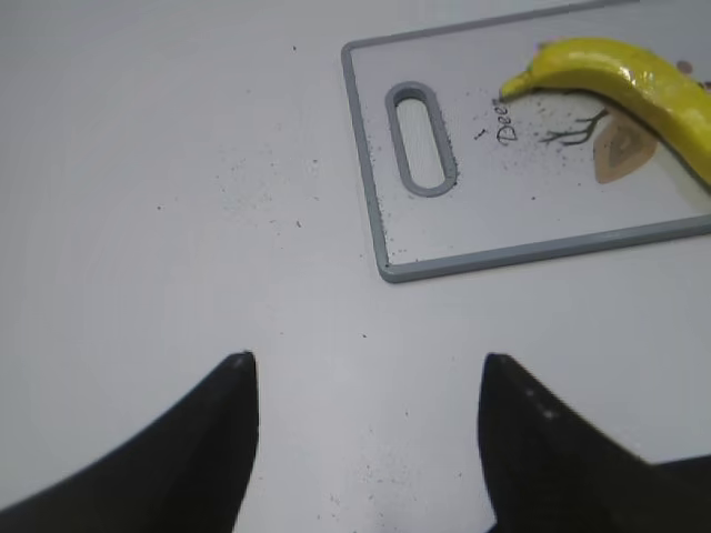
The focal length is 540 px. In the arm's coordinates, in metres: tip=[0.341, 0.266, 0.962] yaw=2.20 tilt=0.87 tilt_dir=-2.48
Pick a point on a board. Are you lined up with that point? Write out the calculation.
Board: at (478, 223)
Going straight down, the gripper lands at: (376, 490)
Error right in the image ~ 0.069 m
Error up in the image ~ 0.163 m
Image right, in the arm's axes = (cos(yaw), sin(yaw)) = (cos(2.20), sin(2.20)) = (-0.589, 0.808)
Image up, in the arm's axes = (-sin(yaw), cos(yaw)) = (-0.808, -0.589)
Move = error right * image right + error up * image up = 0.069 * (-0.589, 0.808) + 0.163 * (-0.808, -0.589) = (-0.172, -0.040) m
Goal = tip + move = (0.341, 0.266) + (-0.172, -0.040) = (0.169, 0.226) m
Length of the move = sqrt((-0.172)**2 + (-0.040)**2) = 0.177 m
Lined up (within 0.02 m)? 0.177 >= 0.02, so no
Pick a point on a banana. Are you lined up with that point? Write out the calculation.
Banana: at (633, 77)
Going straight down, the gripper lands at: (376, 490)
Error right in the image ~ 0.179 m
Error up in the image ~ 0.262 m
Image right, in the arm's axes = (cos(yaw), sin(yaw)) = (cos(2.20), sin(2.20)) = (-0.589, 0.808)
Image up, in the arm's axes = (-sin(yaw), cos(yaw)) = (-0.808, -0.589)
Move = error right * image right + error up * image up = 0.179 * (-0.589, 0.808) + 0.262 * (-0.808, -0.589) = (-0.317, -0.010) m
Goal = tip + move = (0.341, 0.266) + (-0.317, -0.010) = (0.024, 0.256) m
Length of the move = sqrt((-0.317)**2 + (-0.010)**2) = 0.317 m
Lined up (within 0.02 m)? 0.317 >= 0.02, so no
